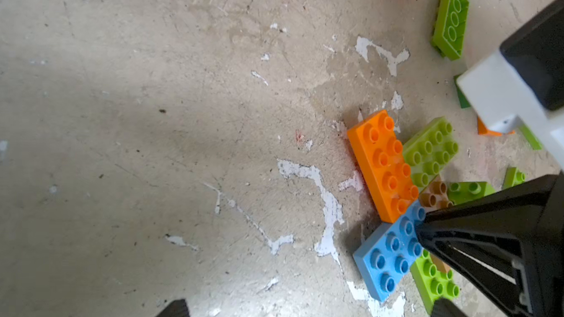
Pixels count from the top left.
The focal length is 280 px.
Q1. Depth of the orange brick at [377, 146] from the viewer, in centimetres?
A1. 18.1

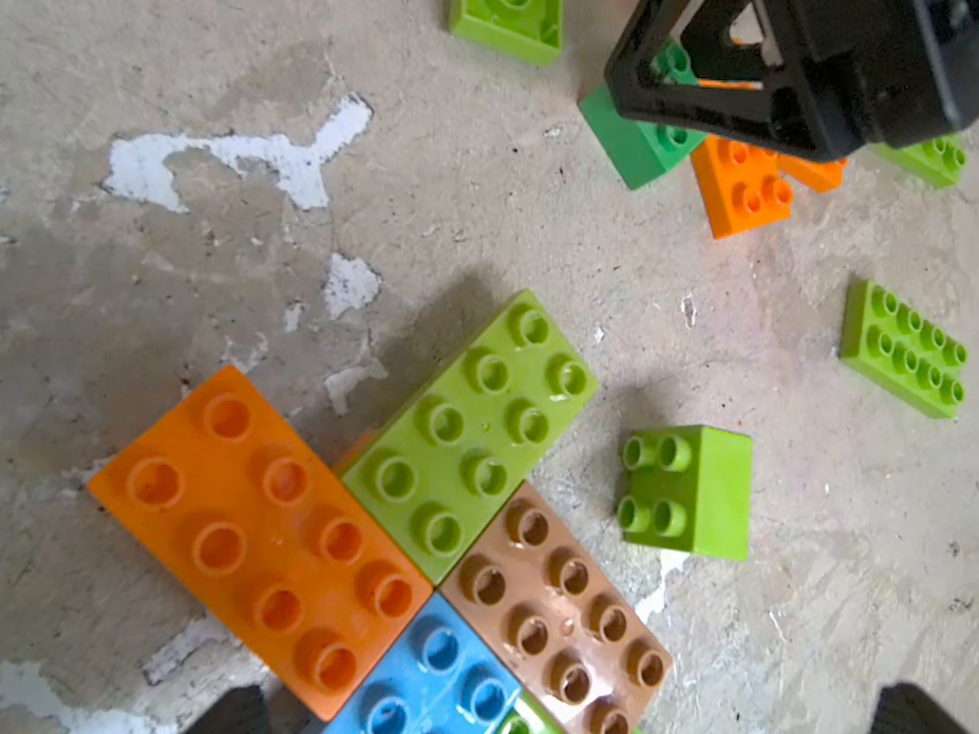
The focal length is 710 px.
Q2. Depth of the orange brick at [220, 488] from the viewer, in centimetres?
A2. 13.8

